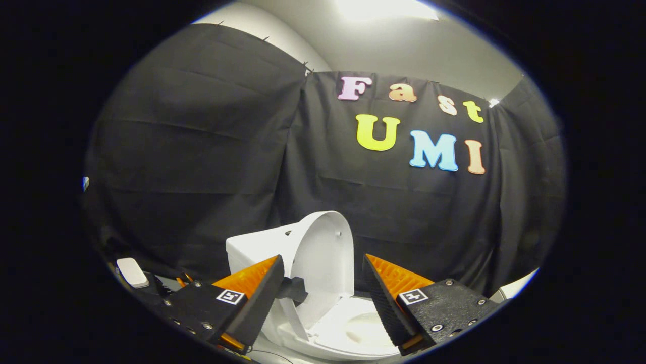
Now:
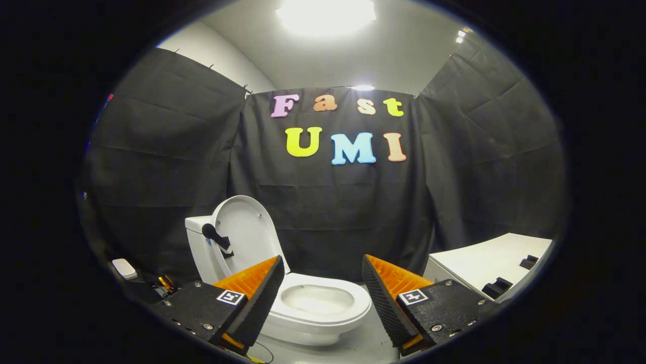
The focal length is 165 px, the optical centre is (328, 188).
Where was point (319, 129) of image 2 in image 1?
[396, 121]
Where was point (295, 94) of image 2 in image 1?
[367, 77]
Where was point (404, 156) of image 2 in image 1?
[483, 170]
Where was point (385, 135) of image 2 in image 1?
[467, 142]
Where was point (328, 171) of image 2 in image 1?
[404, 173]
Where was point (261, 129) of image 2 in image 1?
[326, 111]
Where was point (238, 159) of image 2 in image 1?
[297, 142]
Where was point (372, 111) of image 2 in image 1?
[453, 111]
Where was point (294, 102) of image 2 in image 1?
[367, 86]
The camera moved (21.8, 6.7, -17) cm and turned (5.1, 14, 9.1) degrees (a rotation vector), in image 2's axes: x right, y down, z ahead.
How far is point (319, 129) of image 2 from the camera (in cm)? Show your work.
Same point in image 1: (396, 121)
Lens distortion: too large to triangulate
Estimated depth ≈ 130.9 cm
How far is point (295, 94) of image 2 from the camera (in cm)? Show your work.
Same point in image 1: (367, 77)
Lens distortion: too large to triangulate
Estimated depth ≈ 144.1 cm
